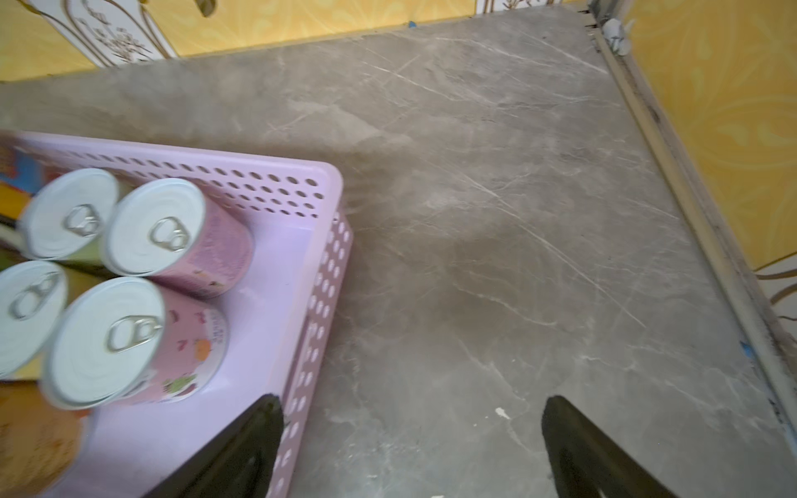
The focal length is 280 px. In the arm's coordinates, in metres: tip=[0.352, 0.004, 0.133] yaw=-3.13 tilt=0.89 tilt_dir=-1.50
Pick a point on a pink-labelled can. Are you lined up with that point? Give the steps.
Pink-labelled can: at (172, 239)
Spot straight below the gripper: (418, 398)
Gap right in the image ≈ -0.179 m
Gap up in the image ≈ 0.097 m
Image right, in the arm's axes = (cos(yaw), sin(yaw)) = (cos(-3.13), sin(-3.13)) = (-1.000, -0.012)
Image up, in the arm's axes = (-sin(yaw), cos(yaw)) = (0.012, -1.000)
Move = gap right × image right + gap up × image up = -0.179 × (-1.000, -0.012) + 0.097 × (0.012, -1.000) = (0.180, -0.095) m
New position = tip + move = (0.352, 0.004) + (0.180, -0.095) = (0.532, -0.091) m
Length of the move = √(0.180² + (-0.095)²) = 0.204 m
Lined up (within 0.02 m)? 0.204 ≥ 0.02, so no
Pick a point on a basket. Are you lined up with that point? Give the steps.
Basket: at (280, 194)
Spot straight below the gripper: (418, 398)
Gap right in the image ≈ -0.110 m
Gap up in the image ≈ 0.140 m
Image right, in the arm's axes = (cos(yaw), sin(yaw)) = (cos(-3.13), sin(-3.13)) = (-1.000, -0.012)
Image up, in the arm's axes = (-sin(yaw), cos(yaw)) = (0.012, -1.000)
Move = gap right × image right + gap up × image up = -0.110 × (-1.000, -0.012) + 0.140 × (0.012, -1.000) = (0.112, -0.139) m
New position = tip + move = (0.352, 0.004) + (0.112, -0.139) = (0.464, -0.135) m
Length of the move = √(0.112² + (-0.139)²) = 0.179 m
Lined up (within 0.02 m)? 0.179 ≥ 0.02, so no
